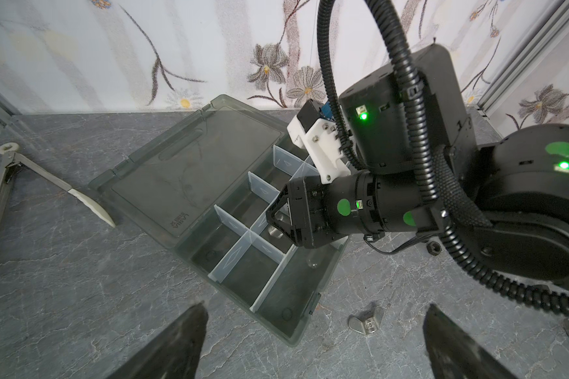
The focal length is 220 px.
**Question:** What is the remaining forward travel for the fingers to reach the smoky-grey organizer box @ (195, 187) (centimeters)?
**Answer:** 28.6 cm

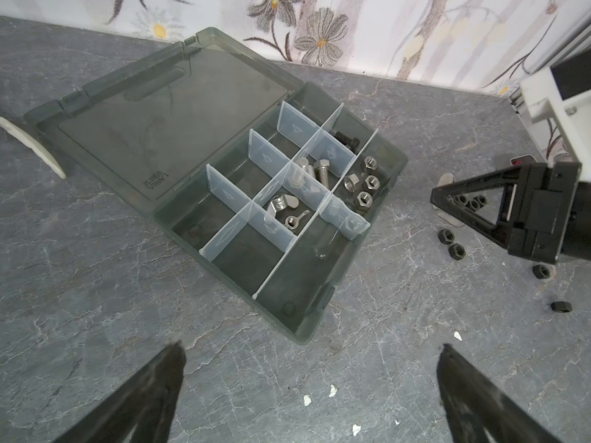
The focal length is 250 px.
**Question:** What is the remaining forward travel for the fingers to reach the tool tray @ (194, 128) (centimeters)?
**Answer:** 31.0 cm

